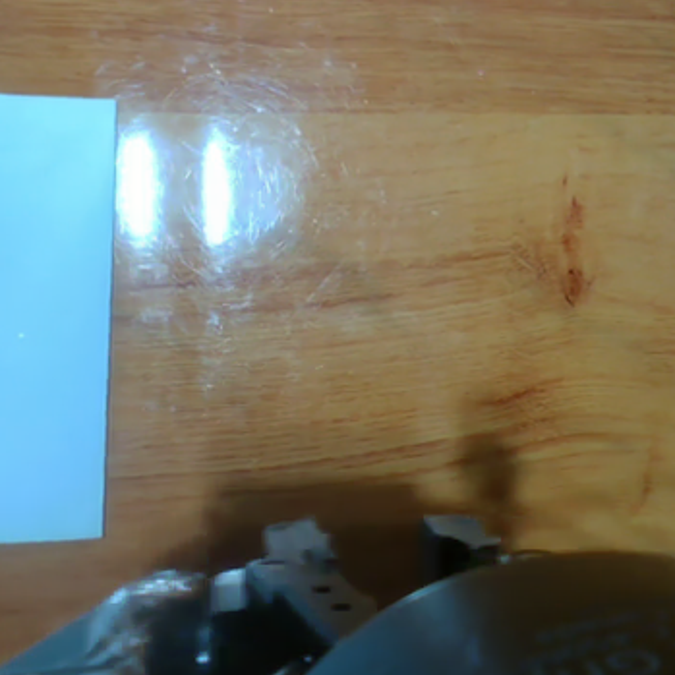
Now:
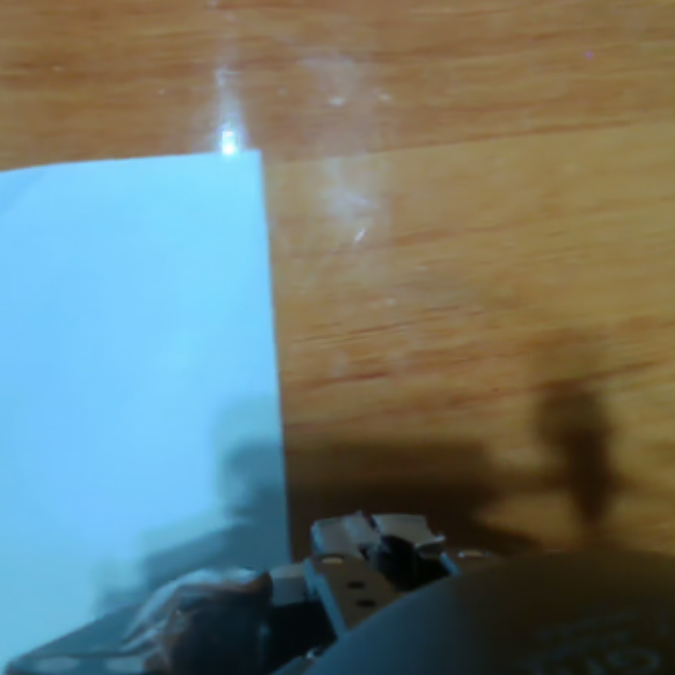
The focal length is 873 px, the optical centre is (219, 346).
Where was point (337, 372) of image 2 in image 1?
[160, 279]
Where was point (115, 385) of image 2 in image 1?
out of view
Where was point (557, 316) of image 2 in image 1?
[330, 253]
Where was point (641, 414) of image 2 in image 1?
[384, 333]
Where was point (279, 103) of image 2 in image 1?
[135, 67]
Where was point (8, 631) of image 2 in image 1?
out of view
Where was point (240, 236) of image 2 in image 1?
[95, 166]
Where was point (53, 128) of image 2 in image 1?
out of view
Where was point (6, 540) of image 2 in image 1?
out of view
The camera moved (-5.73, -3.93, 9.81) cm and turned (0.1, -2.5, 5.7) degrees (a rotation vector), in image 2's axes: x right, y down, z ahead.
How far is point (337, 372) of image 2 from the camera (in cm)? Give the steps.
Match in image 1: (160, 279)
Lens distortion: small
With the camera's turn undone = (160, 279) rotated by (-0.1, 2.5, -5.7) degrees = (192, 285)
Shift in x = 192 - 337 = -145 px
Pixels from centre = 192 - 219 = -27 px
Depth = (focal length · move right - pixels from centre · move ahead) / shift = (873 · (-5.73) - (-27) · 9.81) / (-145) = (-5002.29 - (-264.87)) / (-145) = -4737.42 / (-145) = 32.7 cm
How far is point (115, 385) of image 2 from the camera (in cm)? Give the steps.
Match in image 1: out of view, so can't triangulate
Estimated depth ≈ 32.9 cm
